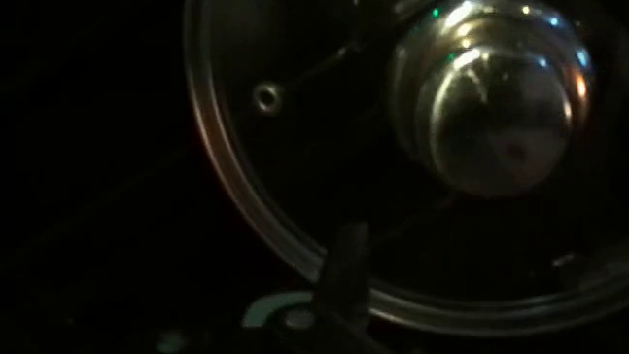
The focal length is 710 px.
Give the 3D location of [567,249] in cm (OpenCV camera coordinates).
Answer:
(10.0, 2.9, 27.1)

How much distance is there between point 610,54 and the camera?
0.773ft

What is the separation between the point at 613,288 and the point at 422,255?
3.02 inches

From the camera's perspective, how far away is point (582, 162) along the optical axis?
0.255 meters

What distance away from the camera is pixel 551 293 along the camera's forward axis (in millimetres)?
279

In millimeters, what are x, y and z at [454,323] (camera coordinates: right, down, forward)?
(56, 58, 278)

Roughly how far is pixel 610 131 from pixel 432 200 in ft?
0.236

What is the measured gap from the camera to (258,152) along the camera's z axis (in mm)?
275

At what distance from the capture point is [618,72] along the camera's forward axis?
0.779 ft

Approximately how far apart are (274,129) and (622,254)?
14.3 centimetres

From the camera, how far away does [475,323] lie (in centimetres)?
27.8

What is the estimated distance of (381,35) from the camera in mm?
250

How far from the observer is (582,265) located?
27.2 cm

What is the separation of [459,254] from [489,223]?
0.018m

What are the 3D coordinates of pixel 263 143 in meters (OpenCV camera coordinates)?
(-0.018, -0.013, 0.274)

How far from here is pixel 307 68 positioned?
0.261 m
